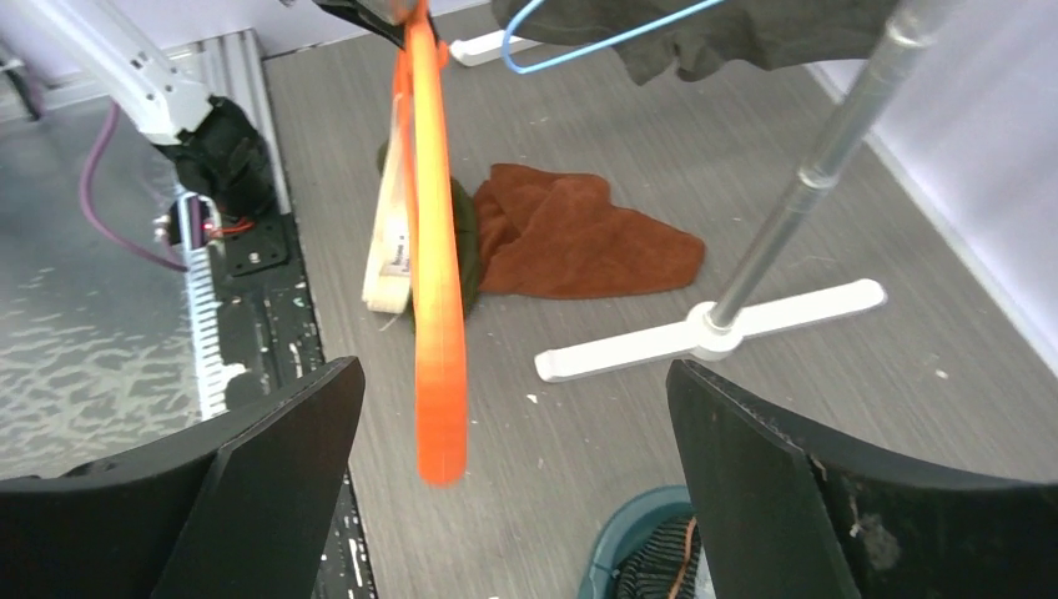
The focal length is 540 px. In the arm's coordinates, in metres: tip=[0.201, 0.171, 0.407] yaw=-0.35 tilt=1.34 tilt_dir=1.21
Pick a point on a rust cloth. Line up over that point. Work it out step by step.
Rust cloth: pixel (570, 248)
Going straight down, the gripper lands at: (510, 516)
Offset right in the picture ≈ 0.063 m
Offset up in the picture ≈ 0.260 m
Picture right, in the arm's axes = (cos(yaw), sin(yaw)) = (cos(-0.35), sin(-0.35)) = (0.939, -0.343)
Picture up, in the arm's axes = (-sin(yaw), cos(yaw)) = (0.343, 0.939)
Move = offset right · picture right + offset up · picture up = 0.063 · (0.939, -0.343) + 0.260 · (0.343, 0.939) = (0.148, 0.223) m
Target = tip + move = (0.201, 0.171) + (0.148, 0.223) = (0.349, 0.394) m
Distance to move = √(0.148² + 0.223²) = 0.268 m
Lined up before moving (within 0.02 m)? 0.268 ≥ 0.02, so no
